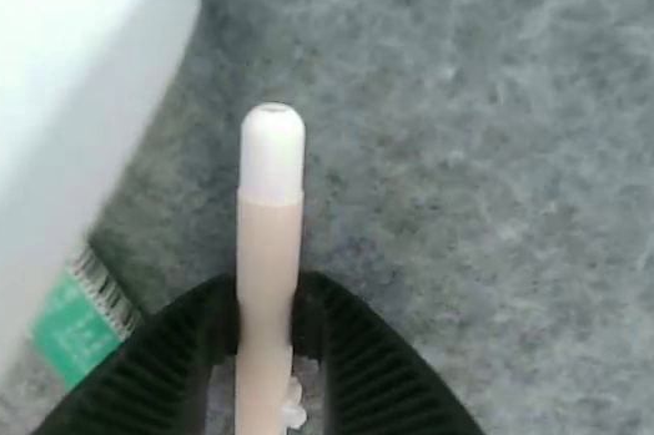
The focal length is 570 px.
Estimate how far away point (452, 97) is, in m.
0.101
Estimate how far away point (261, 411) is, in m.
0.127
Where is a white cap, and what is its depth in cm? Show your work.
Pixel: (273, 193)
Edges: (269, 205), (273, 102)
Size in pixels = sqrt((273 - 269)^2 + (205 - 102)^2) = 103 px
Real size ≈ 1.8 cm
Depth = focal length * real size / size in pixels = 570 * 1.8 / 103 = 10.0 cm
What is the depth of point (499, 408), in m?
0.132
